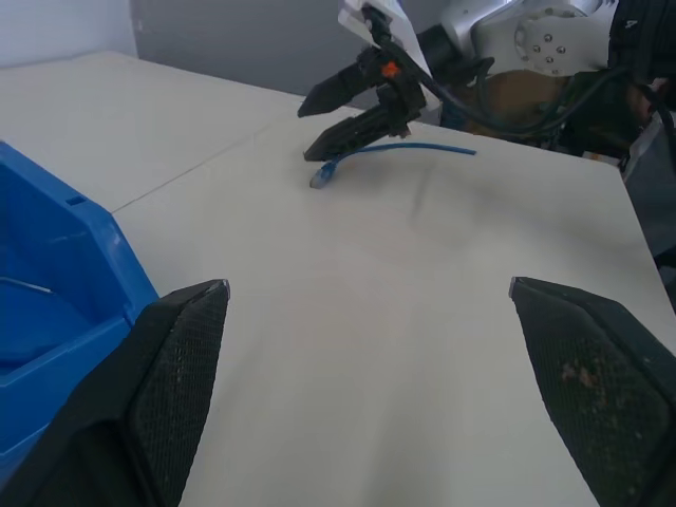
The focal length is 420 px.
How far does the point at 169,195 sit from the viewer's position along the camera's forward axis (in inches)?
14.11

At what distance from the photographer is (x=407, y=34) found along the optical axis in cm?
29.5

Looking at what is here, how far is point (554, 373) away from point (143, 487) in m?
0.076

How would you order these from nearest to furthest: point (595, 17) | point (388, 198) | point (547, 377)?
point (547, 377) < point (595, 17) < point (388, 198)

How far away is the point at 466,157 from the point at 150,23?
66.6 centimetres

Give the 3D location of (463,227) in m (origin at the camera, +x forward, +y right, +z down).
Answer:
(0.359, 0.108, -0.024)

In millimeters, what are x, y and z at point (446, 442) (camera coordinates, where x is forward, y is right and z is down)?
(194, 51, 88)

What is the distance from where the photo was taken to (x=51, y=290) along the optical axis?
242mm

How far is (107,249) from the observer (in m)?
0.158

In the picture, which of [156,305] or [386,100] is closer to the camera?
[156,305]

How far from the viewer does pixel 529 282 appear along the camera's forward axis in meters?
0.097

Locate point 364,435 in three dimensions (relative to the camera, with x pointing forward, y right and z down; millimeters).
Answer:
(195, 13, 85)

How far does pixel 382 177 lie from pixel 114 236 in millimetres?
294

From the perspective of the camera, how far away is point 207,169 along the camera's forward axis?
15.96 inches

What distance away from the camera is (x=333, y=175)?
411 millimetres

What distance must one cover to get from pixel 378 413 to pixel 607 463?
148 millimetres

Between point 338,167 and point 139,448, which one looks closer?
point 139,448

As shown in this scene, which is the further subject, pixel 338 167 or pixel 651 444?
pixel 338 167

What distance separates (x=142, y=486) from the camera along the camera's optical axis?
6.1 centimetres

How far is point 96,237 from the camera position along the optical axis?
158 mm

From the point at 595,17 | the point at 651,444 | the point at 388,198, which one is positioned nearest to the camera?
the point at 651,444

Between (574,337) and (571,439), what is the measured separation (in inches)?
0.76

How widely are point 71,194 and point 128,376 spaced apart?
155 millimetres
